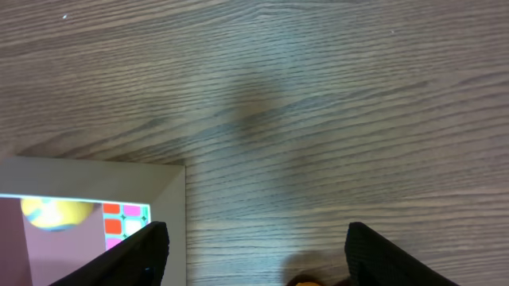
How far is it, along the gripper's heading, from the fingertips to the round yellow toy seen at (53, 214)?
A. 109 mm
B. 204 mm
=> A
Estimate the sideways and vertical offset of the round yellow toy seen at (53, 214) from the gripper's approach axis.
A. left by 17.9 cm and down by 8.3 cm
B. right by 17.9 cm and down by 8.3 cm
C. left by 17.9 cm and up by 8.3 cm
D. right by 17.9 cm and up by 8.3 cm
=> A
